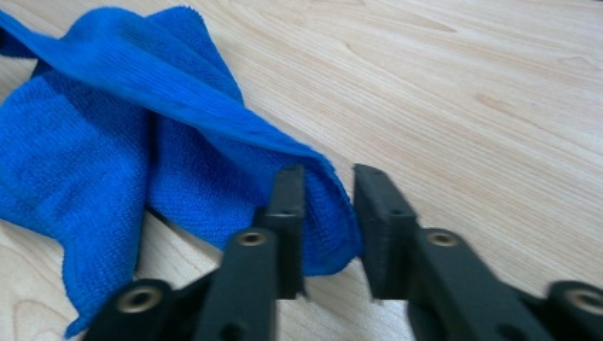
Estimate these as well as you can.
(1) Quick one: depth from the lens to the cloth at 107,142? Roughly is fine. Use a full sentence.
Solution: The cloth at 107,142 appears at a camera distance of 15 cm.
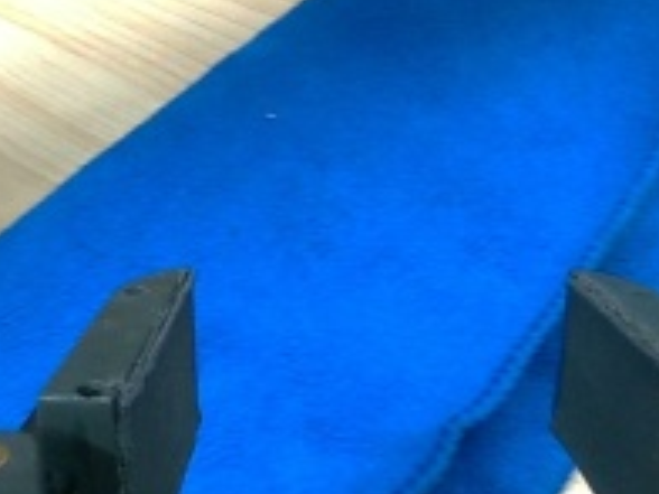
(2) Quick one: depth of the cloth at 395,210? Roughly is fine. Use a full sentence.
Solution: The cloth at 395,210 appears at a camera distance of 20 cm.
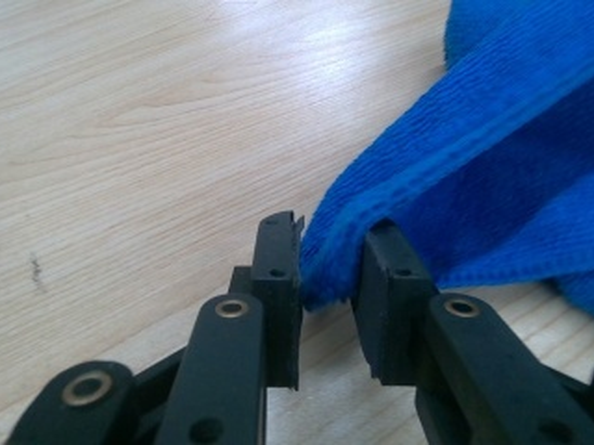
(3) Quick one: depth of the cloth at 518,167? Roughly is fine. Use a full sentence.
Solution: The cloth at 518,167 appears at a camera distance of 14 cm.
